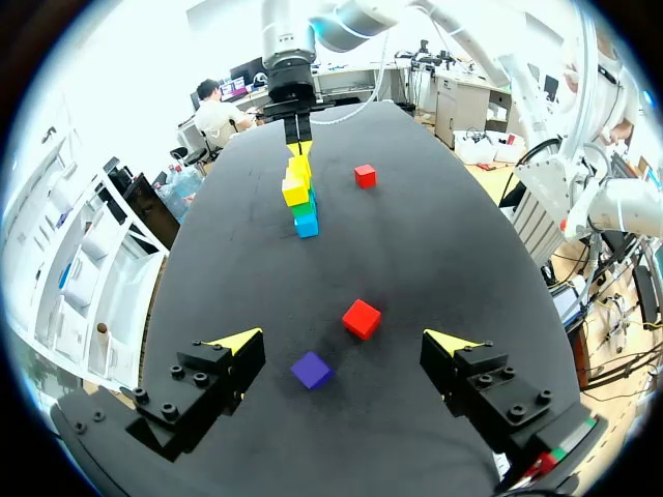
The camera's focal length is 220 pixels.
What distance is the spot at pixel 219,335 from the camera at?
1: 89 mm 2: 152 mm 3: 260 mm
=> 3
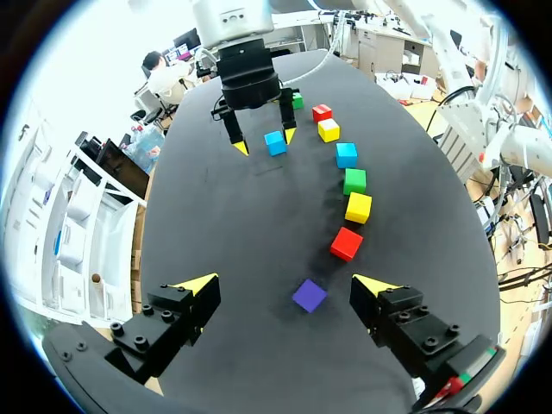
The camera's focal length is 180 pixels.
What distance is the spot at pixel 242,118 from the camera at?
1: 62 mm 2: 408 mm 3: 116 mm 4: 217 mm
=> 2
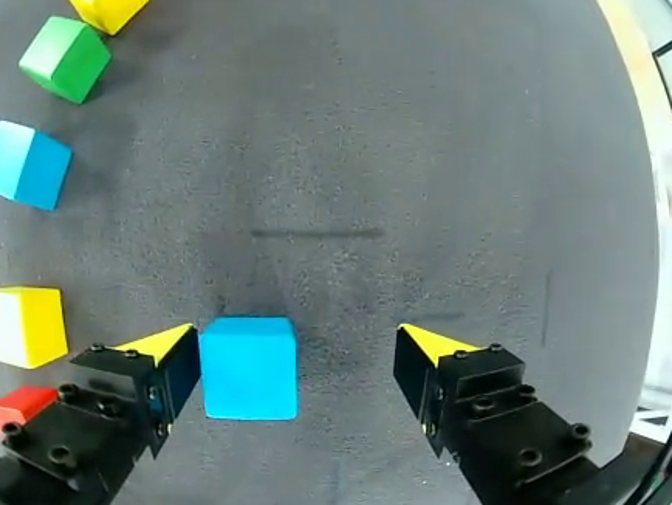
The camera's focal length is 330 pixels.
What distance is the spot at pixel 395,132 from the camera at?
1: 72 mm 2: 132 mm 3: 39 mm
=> 2
